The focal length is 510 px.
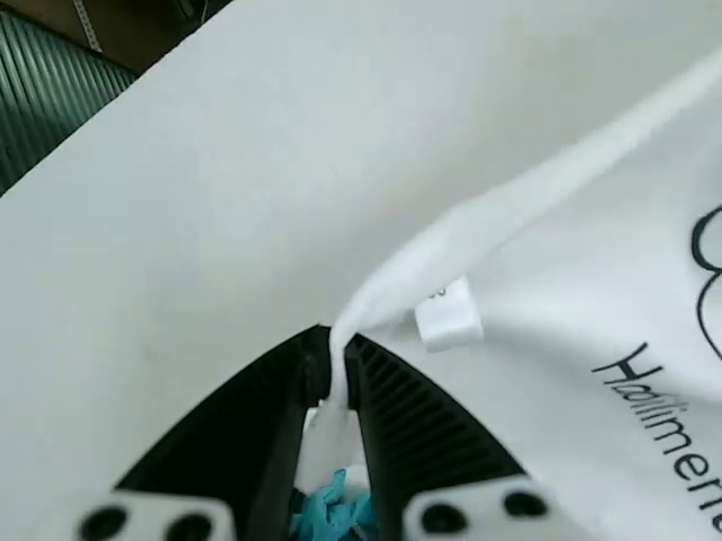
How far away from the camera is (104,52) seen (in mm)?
986

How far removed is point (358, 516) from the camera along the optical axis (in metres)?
0.246

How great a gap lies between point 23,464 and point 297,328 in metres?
0.237

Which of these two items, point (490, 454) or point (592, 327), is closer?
point (490, 454)

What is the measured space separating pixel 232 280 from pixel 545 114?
192 millimetres

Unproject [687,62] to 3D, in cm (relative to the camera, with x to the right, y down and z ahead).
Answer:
(14.5, -9.2, 22.5)

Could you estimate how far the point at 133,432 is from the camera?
0.323 m

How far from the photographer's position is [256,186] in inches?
11.80

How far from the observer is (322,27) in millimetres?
288

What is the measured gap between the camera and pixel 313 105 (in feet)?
0.947

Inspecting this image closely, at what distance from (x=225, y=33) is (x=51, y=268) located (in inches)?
7.86

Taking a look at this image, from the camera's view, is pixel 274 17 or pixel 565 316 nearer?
pixel 565 316

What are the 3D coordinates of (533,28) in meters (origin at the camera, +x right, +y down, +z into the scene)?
(0.084, -0.117, 0.249)

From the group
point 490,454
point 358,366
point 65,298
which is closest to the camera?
point 490,454

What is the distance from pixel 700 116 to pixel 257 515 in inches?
9.31

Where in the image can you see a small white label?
[447, 319]

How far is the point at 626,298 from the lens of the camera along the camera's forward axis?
0.227m

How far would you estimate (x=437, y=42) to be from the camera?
0.265 metres
